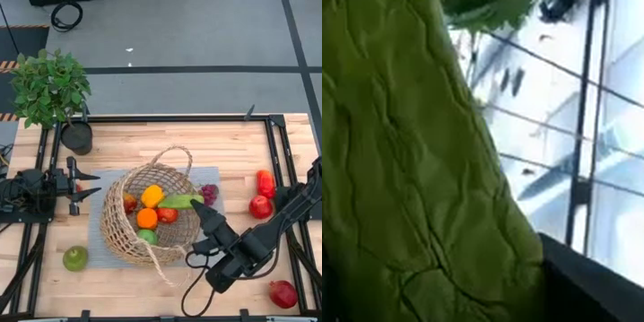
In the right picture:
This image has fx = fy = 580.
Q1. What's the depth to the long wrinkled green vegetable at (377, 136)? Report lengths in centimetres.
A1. 9.5 centimetres.

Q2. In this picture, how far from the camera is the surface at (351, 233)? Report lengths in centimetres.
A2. 9.2 centimetres.

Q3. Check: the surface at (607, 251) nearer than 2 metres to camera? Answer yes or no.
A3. No.

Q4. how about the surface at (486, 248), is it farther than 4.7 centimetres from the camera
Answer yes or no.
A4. Yes.

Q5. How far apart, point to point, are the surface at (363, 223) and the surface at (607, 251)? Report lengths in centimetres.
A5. 350.0 centimetres.

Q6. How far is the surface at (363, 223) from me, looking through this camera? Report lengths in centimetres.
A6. 9.2 centimetres.

